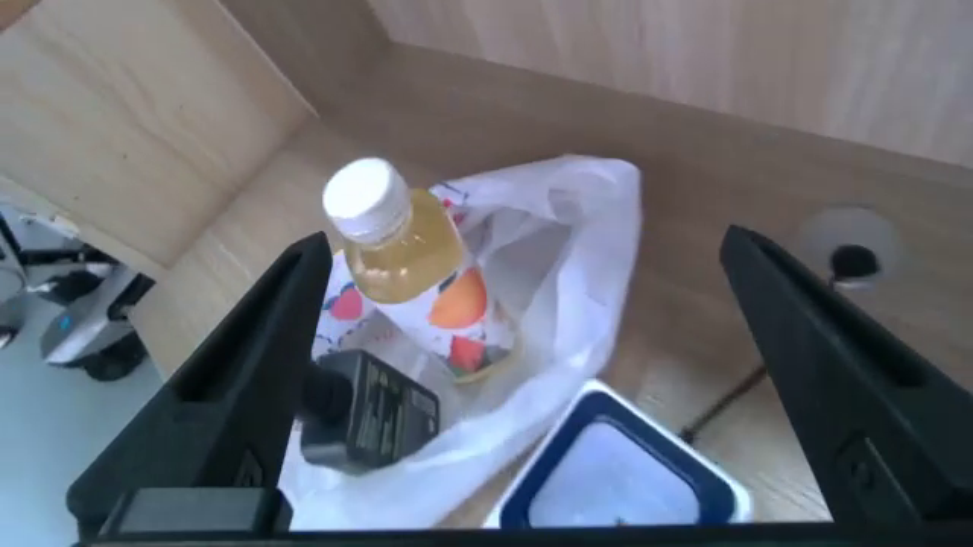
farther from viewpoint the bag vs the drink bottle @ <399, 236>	The bag
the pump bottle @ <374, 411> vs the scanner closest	The scanner
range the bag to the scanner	7.0 inches
